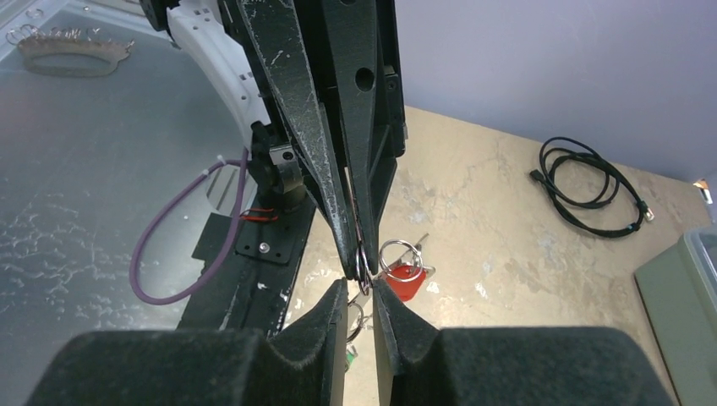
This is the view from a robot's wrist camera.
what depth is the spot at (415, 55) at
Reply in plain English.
The depth of the spot at (415, 55) is 608 millimetres.
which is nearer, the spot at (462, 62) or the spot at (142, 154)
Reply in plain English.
Between the spot at (142, 154) and the spot at (462, 62), the nearer to the camera turns out to be the spot at (142, 154).
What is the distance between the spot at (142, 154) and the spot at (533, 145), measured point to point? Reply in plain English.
The straight-line distance between the spot at (142, 154) and the spot at (533, 145) is 650 millimetres.
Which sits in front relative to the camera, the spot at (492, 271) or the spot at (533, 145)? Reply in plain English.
Of the spot at (492, 271) and the spot at (533, 145), the shallower in depth is the spot at (492, 271).
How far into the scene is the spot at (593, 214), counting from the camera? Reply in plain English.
In camera coordinates, the spot at (593, 214) has a depth of 618 millimetres.
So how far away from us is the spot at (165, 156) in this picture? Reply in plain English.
Along the camera's viewing axis, the spot at (165, 156) is 512 millimetres out.
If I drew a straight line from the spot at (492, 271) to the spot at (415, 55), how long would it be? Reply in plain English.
A straight line from the spot at (492, 271) to the spot at (415, 55) would be 368 millimetres long.
